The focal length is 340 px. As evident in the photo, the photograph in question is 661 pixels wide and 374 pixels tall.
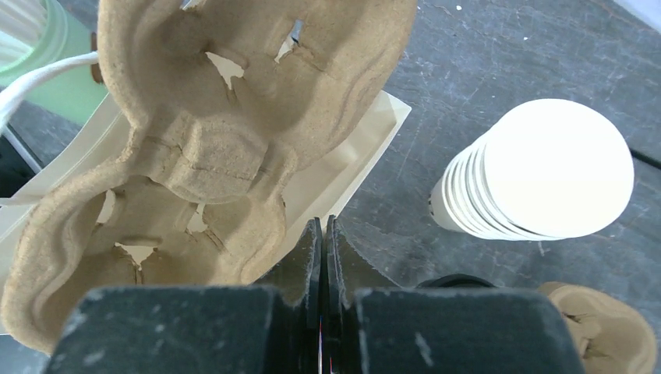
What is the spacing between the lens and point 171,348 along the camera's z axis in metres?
0.03

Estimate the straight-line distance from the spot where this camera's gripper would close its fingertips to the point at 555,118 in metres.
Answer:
0.17

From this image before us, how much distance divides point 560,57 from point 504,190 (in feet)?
1.17

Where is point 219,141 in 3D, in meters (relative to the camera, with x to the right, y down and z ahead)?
(-0.042, -0.018, 0.129)

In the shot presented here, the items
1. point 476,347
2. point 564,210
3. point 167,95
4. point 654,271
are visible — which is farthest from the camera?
point 654,271

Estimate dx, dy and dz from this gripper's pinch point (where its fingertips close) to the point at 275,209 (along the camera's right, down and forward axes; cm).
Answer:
(-2.3, -0.7, 0.7)

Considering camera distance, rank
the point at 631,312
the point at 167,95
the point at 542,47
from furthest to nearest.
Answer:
the point at 542,47, the point at 631,312, the point at 167,95

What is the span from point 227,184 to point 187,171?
0.72 inches

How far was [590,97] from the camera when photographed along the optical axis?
43.2 centimetres

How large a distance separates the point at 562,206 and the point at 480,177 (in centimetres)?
4.9

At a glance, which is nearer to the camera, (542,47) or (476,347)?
(476,347)

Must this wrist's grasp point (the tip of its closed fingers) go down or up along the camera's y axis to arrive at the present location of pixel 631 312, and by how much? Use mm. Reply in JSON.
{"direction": "down", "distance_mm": 100}

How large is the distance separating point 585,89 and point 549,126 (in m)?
0.31

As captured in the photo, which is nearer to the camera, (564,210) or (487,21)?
(564,210)

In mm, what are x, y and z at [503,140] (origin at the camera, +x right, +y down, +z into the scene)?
(109, -30, 209)

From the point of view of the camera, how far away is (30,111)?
460mm

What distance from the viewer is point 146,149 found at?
0.398ft

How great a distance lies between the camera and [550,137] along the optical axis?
0.21 metres

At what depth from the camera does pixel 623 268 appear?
393 millimetres

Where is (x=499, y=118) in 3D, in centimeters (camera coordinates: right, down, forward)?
(21.9, -9.0, 43.1)

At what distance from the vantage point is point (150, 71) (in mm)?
114

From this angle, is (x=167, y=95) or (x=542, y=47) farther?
(x=542, y=47)

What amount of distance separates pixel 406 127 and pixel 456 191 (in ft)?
0.59

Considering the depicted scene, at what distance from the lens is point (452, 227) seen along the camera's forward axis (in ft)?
1.13

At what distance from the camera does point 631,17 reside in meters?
0.45

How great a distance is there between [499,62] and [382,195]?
240 mm

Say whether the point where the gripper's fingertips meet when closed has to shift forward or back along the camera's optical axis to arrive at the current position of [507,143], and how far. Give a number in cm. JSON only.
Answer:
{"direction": "forward", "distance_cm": 5.8}
